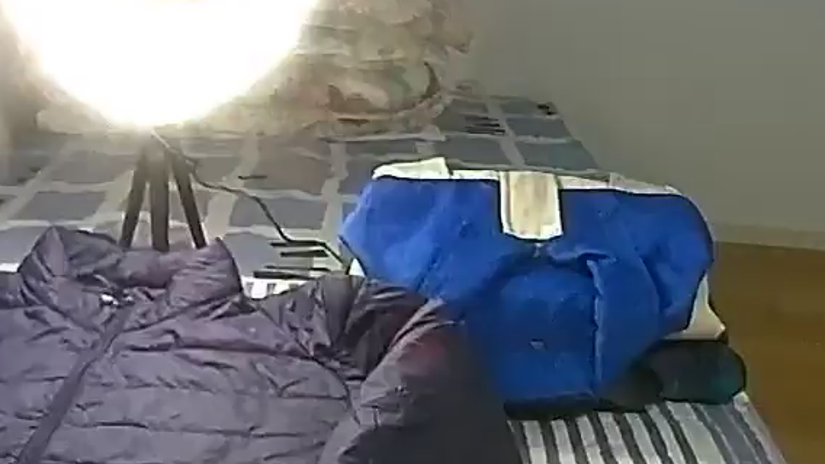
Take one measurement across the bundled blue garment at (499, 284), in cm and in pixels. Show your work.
Actual size ~ 26.3 cm
Edge pixels: (365, 269), (694, 306)
Size in pixels = sqrt((694 - 365)**2 + (306 - 269)**2) = 331 px
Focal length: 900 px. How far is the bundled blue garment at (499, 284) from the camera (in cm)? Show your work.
Depth = focal length * actual size / size in pixels = 900 * 26.3 / 331 = 71.5 cm
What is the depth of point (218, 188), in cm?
119.4
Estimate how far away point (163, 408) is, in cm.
66.1
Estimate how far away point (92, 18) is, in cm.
79.9
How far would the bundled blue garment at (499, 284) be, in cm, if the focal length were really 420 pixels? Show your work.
Depth = focal length * actual size / size in pixels = 420 * 26.3 / 331 = 33.4 cm
